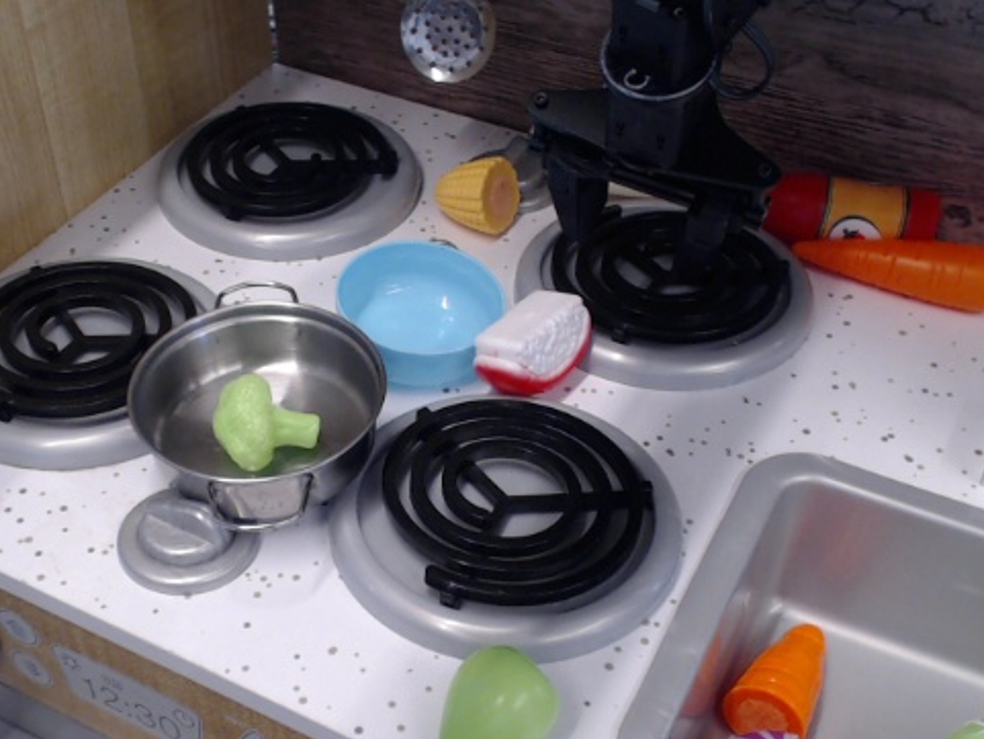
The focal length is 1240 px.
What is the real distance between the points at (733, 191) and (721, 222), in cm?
1.2
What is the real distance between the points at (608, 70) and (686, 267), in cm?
11.1
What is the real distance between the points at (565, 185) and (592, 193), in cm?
3.5
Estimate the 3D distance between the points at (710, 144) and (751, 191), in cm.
2.4
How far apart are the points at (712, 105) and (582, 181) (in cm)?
6.0
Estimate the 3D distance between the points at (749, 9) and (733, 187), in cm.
7.5
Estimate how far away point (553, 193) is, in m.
0.522
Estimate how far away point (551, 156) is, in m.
0.505
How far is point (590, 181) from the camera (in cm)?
53.2
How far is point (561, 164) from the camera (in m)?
0.504
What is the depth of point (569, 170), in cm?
50.4
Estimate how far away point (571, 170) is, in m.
0.504
